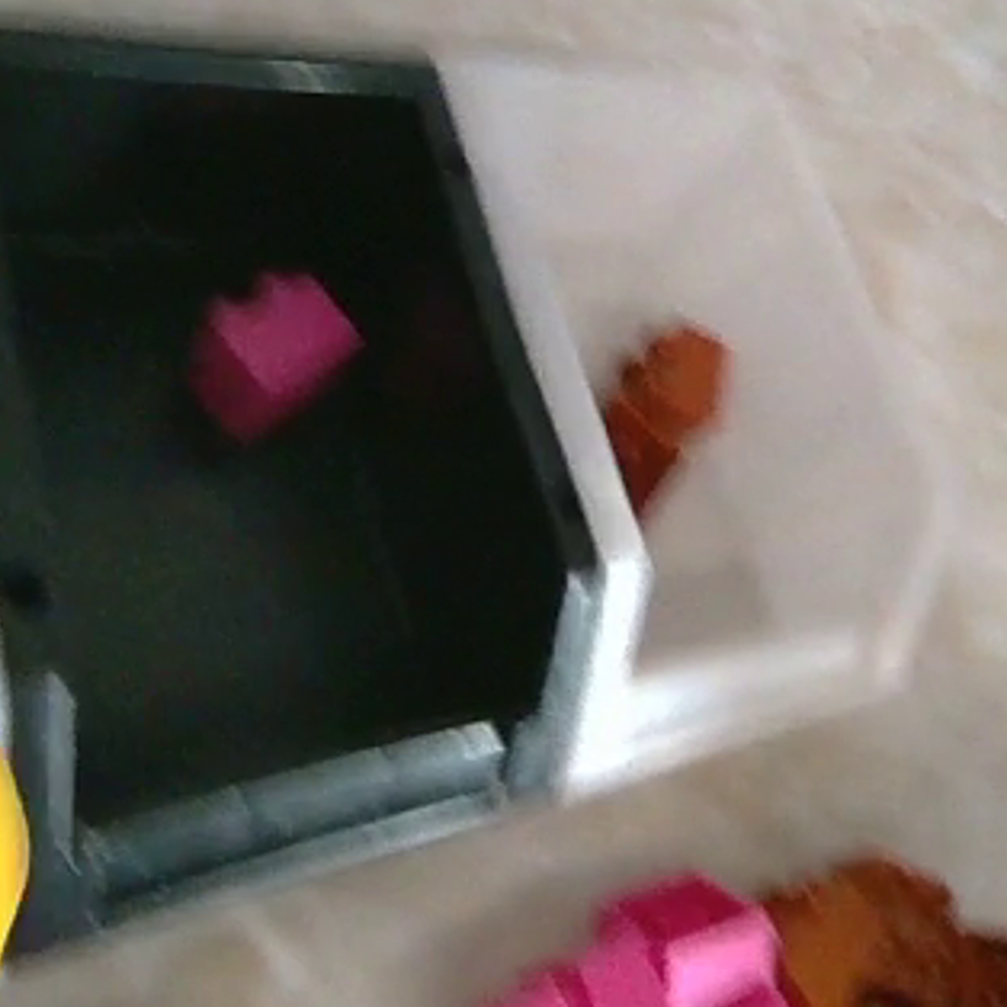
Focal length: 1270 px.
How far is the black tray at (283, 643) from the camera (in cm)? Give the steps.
Actual size ≈ 17.5 cm
Edge pixels: (228, 54), (316, 845)
Apparent size = sqrt((316 - 228)^2 + (845 - 54)^2) = 796 px
Depth = focal length * actual size / apparent size = 1270 * 17.5 / 796 = 27.9 cm
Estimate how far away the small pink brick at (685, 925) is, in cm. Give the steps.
Actual size ≈ 3.2 cm
Edge pixels: (662, 883), (726, 1001)
Apparent size = sqrt((726 - 662)^2 + (1001 - 883)^2) = 134 px
Depth = focal length * actual size / apparent size = 1270 * 3.2 / 134 = 30.3 cm
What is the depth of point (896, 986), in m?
0.330
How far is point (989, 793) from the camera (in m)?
0.410
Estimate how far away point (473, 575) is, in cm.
30.4
